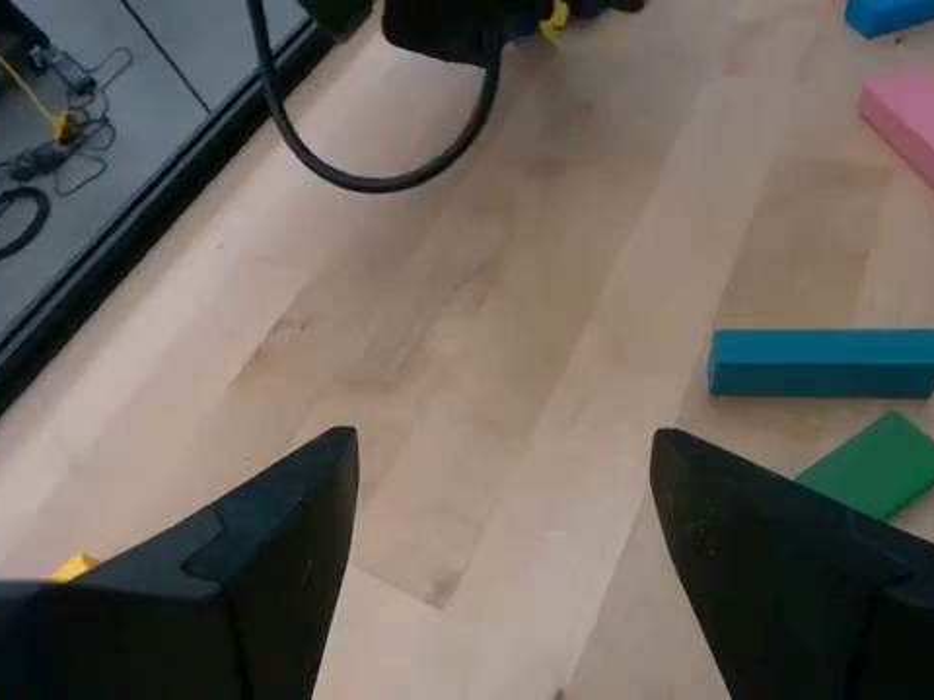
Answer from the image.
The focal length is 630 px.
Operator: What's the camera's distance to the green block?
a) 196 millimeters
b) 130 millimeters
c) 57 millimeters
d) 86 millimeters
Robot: a
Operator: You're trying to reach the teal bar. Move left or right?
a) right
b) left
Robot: a
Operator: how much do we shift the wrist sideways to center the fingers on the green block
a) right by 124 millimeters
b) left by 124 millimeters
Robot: a
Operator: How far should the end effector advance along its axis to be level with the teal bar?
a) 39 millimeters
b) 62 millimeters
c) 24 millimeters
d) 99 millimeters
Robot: d
